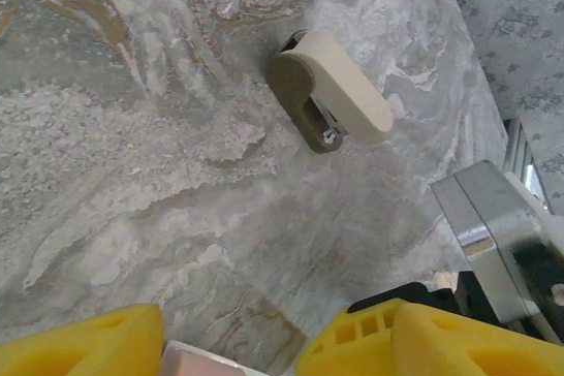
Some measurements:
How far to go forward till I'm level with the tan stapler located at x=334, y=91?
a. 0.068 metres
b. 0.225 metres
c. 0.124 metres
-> c.
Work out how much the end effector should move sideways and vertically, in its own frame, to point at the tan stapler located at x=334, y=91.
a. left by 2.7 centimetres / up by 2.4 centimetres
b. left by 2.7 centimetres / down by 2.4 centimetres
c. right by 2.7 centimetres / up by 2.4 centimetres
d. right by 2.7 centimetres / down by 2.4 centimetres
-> c.
